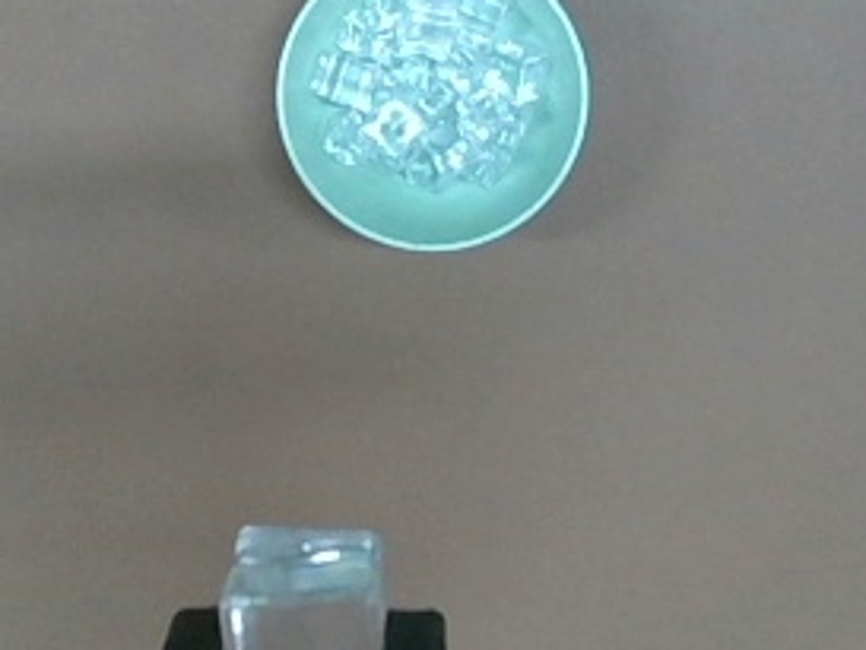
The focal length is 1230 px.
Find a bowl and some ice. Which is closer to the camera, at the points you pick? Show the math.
Bowl: at (369, 201), depth ≈ 57.1 cm
Ice: at (299, 607), depth ≈ 14.9 cm
Compare the depths: 14.9 < 57.1
Answer: ice
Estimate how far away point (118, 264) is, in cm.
61.5
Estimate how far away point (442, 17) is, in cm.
55.8
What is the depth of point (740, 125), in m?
0.573
